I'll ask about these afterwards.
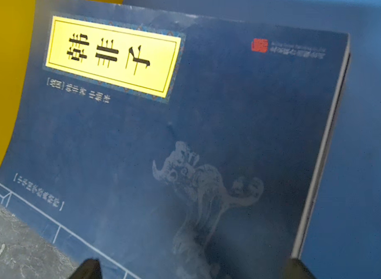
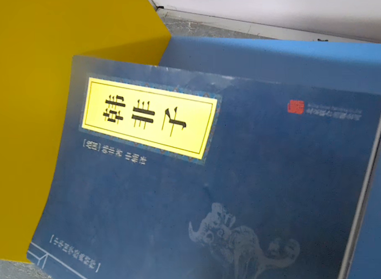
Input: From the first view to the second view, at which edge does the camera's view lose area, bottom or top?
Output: Bottom.
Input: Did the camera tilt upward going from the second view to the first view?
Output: No.
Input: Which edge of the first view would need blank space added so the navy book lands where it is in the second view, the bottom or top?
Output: Top.
